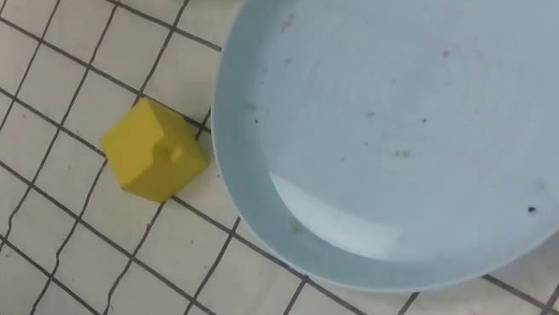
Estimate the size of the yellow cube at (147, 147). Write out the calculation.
True span ≈ 4.6 cm
Edge pixels: (123, 117), (180, 188)
Span in pixels = √((180 - 123)² + (188 - 117)²) = 91 px
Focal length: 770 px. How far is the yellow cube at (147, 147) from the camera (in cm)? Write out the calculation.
Distance from the camera = focal length · true span / span in pixels = 770 · 4.6 / 91 = 38.9 cm
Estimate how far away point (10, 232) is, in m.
0.480
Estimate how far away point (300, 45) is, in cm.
38.1
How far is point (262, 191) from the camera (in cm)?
37.5
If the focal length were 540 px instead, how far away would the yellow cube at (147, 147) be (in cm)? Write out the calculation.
Distance from the camera = focal length · true span / span in pixels = 540 · 4.6 / 91 = 27.3 cm
